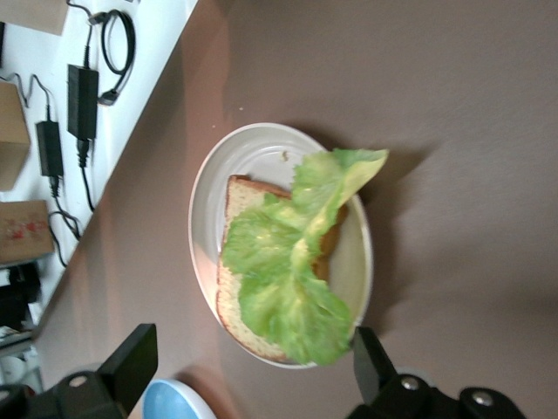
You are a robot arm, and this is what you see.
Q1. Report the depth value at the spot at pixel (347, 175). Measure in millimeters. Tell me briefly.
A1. I'd estimate 198 mm.

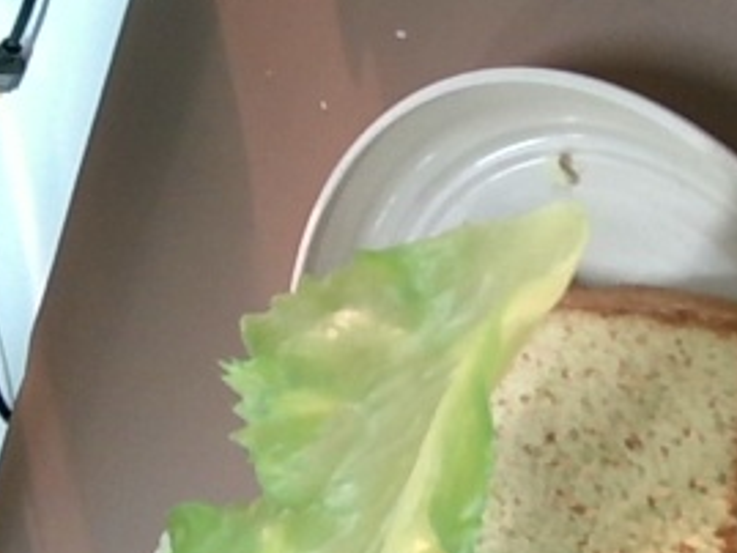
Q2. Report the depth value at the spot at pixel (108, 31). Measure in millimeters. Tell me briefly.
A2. I'd estimate 440 mm.

